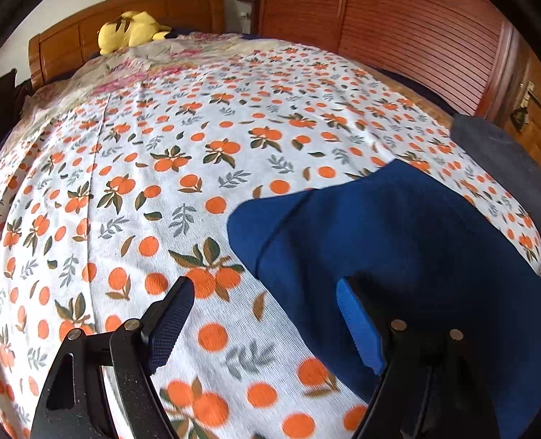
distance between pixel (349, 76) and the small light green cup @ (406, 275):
No small light green cup visible
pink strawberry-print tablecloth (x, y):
Not found
blue garment visible:
True
